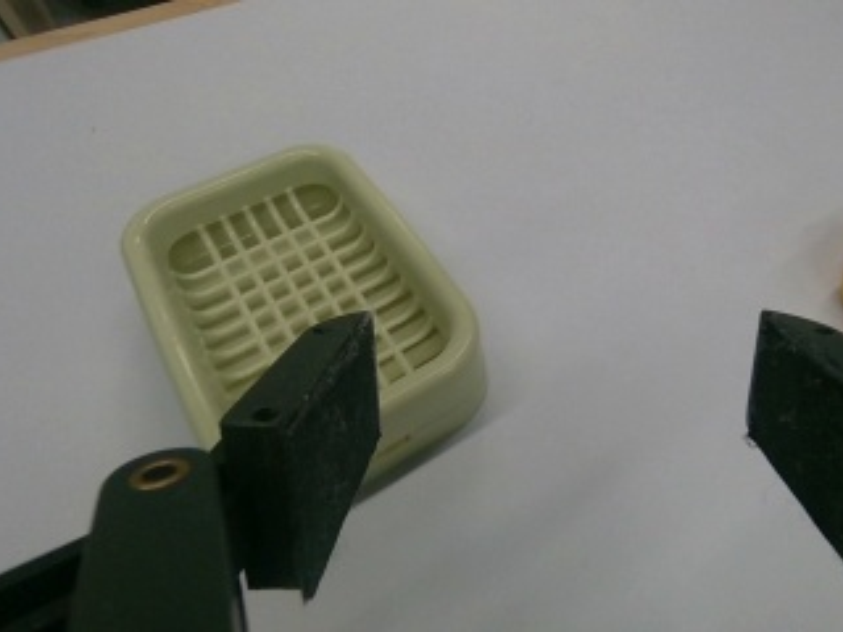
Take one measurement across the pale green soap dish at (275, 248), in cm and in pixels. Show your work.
Real size ≈ 8.5 cm
Edge pixels: (172, 379), (438, 265)
Size in pixels = √((438 - 172)² + (379 - 265)²) = 289 px
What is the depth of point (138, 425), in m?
0.189
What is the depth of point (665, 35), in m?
0.332
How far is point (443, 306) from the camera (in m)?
0.180
